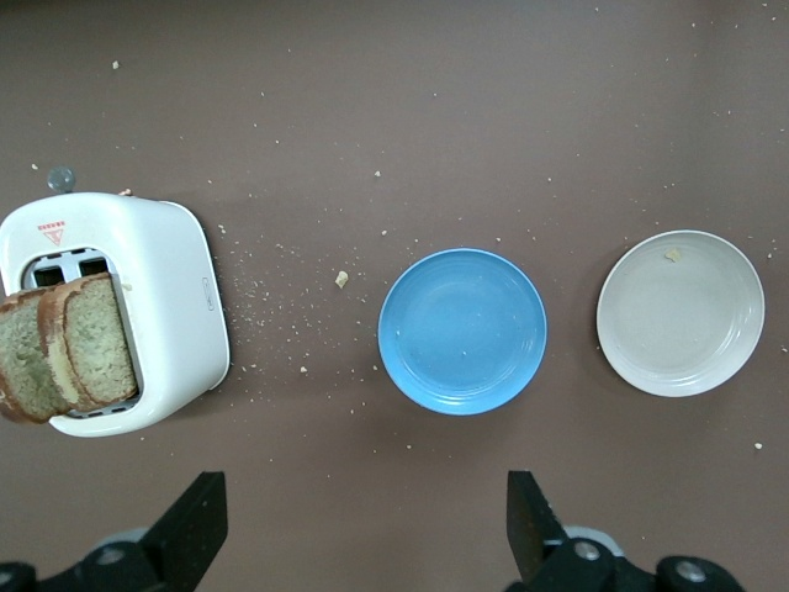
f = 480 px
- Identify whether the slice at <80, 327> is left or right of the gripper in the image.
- Left
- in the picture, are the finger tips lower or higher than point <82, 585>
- Higher
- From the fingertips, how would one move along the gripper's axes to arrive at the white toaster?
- 279mm left; 96mm up; 258mm forward
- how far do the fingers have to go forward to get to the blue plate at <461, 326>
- ~413mm
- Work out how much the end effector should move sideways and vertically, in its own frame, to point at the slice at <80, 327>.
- 241mm left; 23mm up
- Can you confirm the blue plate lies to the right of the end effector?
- Yes
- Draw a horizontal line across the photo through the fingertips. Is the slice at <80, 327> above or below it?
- Above
